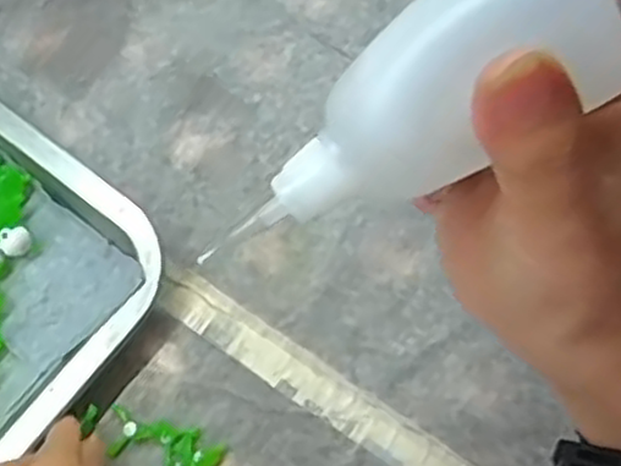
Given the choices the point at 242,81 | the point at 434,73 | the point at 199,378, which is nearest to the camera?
the point at 434,73

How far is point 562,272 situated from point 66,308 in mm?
228

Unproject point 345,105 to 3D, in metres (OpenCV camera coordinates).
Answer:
(0.007, -0.028, 0.178)

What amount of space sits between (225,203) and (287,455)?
116 mm

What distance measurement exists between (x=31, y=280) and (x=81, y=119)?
0.274ft

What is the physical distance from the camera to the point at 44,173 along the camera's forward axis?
357mm

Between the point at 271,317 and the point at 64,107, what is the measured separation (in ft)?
0.477

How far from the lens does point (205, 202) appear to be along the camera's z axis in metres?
0.378

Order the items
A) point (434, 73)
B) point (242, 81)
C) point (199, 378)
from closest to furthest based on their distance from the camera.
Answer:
point (434, 73), point (199, 378), point (242, 81)

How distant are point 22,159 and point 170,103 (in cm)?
7.7

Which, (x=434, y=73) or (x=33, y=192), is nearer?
(x=434, y=73)

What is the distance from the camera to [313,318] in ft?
1.185

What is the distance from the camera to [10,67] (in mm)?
394

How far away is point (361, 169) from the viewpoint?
0.588 ft

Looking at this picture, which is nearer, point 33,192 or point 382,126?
point 382,126

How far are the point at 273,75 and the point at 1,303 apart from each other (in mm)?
168

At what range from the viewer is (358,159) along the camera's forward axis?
178 millimetres

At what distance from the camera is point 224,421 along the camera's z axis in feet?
1.132

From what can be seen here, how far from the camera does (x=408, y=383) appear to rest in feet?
1.155

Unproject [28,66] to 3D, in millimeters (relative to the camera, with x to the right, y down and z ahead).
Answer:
(-141, -83, 395)

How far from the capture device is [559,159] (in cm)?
17.2

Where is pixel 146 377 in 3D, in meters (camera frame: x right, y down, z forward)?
(-0.071, 0.062, 0.349)
